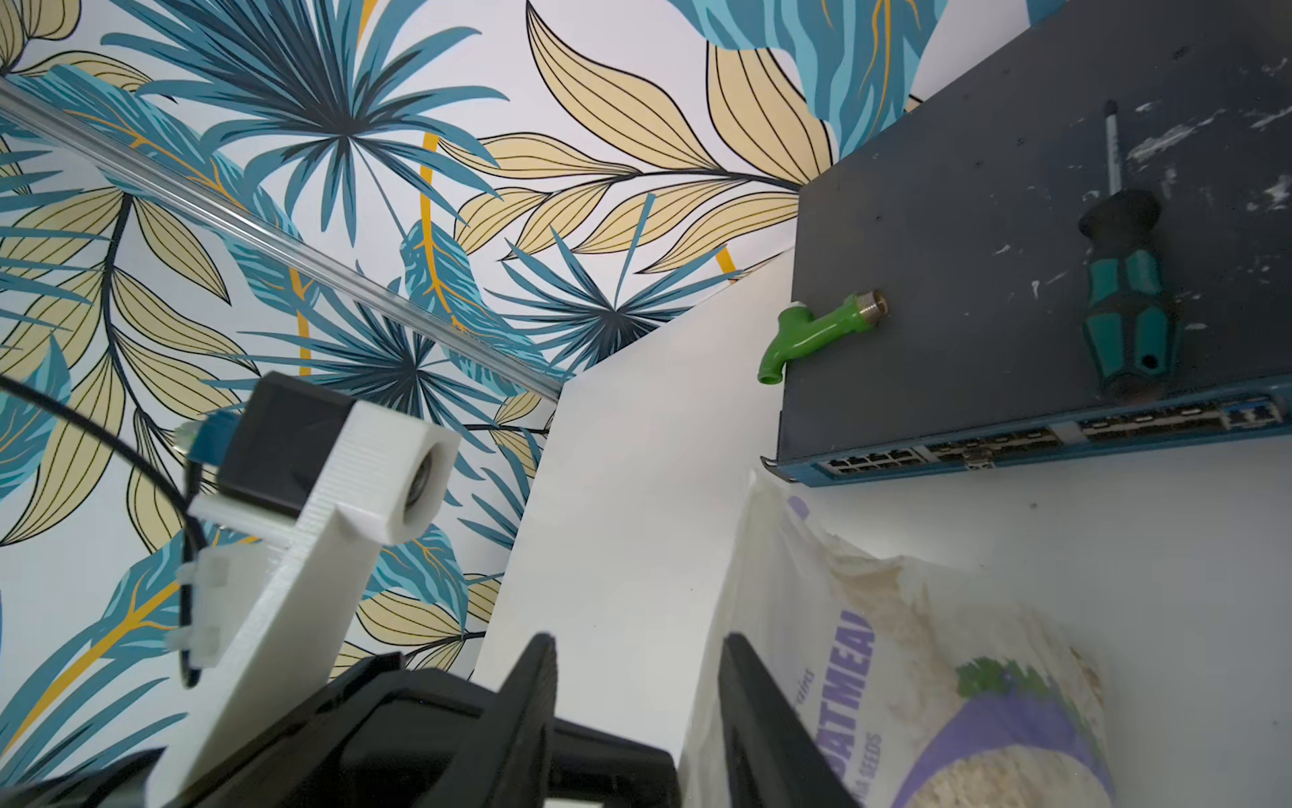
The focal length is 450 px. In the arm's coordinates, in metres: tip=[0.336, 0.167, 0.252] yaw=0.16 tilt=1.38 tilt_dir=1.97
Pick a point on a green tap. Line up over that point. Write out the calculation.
Green tap: pixel (805, 334)
Where the gripper would land: (870, 731)
Offset right in the picture ≈ -0.002 m
Offset up in the picture ≈ 0.253 m
Picture right, in the arm's axes = (cos(yaw), sin(yaw)) = (cos(0.16), sin(0.16)) = (0.987, 0.159)
Picture up, in the arm's axes = (-sin(yaw), cos(yaw)) = (-0.159, 0.987)
Move = offset right * picture right + offset up * picture up = -0.002 * (0.987, 0.159) + 0.253 * (-0.159, 0.987) = (-0.042, 0.249) m
New position = tip + move = (0.336, 0.167) + (-0.042, 0.249) = (0.294, 0.416) m
Distance to move = sqrt((-0.042)^2 + 0.249^2) = 0.253 m
Lined up before moving (within 0.02 m)? 0.253 >= 0.02, so no
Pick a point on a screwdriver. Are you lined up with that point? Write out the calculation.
Screwdriver: pixel (1128, 326)
Where the gripper would land: (870, 731)
Offset right in the picture ≈ 0.123 m
Offset up in the picture ≈ 0.124 m
Picture right, in the arm's axes = (cos(yaw), sin(yaw)) = (cos(0.16), sin(0.16)) = (0.987, 0.159)
Picture up, in the arm's axes = (-sin(yaw), cos(yaw)) = (-0.159, 0.987)
Move = offset right * picture right + offset up * picture up = 0.123 * (0.987, 0.159) + 0.124 * (-0.159, 0.987) = (0.102, 0.142) m
New position = tip + move = (0.336, 0.167) + (0.102, 0.142) = (0.438, 0.309) m
Distance to move = sqrt(0.102^2 + 0.142^2) = 0.175 m
Lined up (within 0.02 m)? 0.175 >= 0.02, so no
